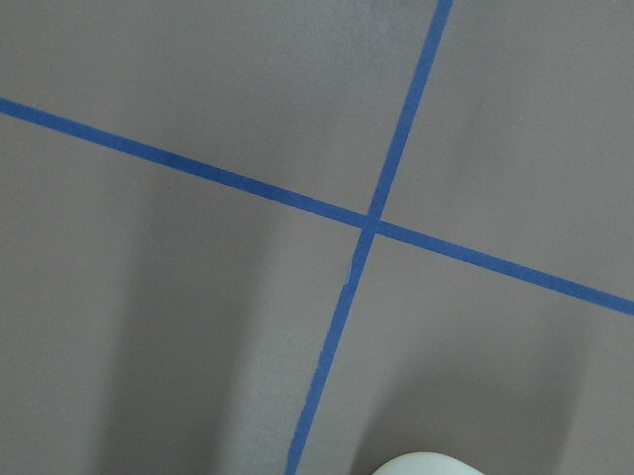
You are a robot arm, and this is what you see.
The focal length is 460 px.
What is the distance between the camera and point (490, 457) in cm? About 33.8 centimeters
Camera-to-point (59, 363) range in cm? About 32.8 centimeters
Distance of point (573, 179) from the lens in cm? About 32.7 centimeters
What is the distance between the camera and point (165, 388) in cm? About 33.0 centimeters
Could you estimate how far point (342, 347) is from the camera in cm? About 33.1 centimeters
